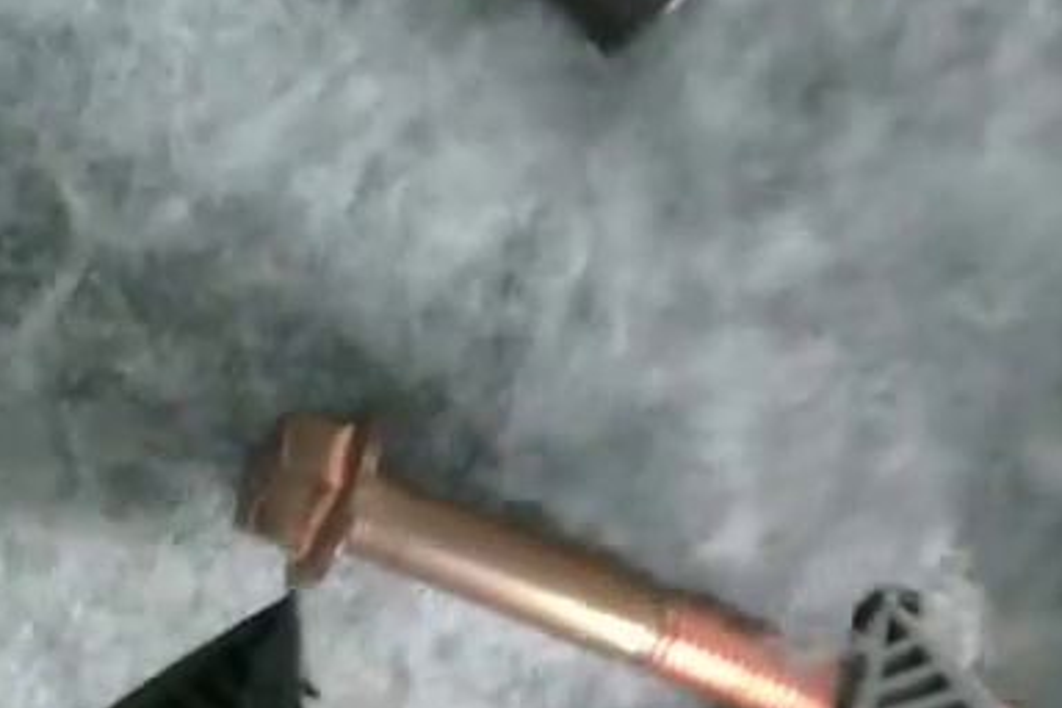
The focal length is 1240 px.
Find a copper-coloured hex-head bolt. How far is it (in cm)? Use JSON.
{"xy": [319, 496], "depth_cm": 13.1}
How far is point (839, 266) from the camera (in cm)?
13.6
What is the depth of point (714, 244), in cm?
13.5
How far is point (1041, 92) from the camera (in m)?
0.132
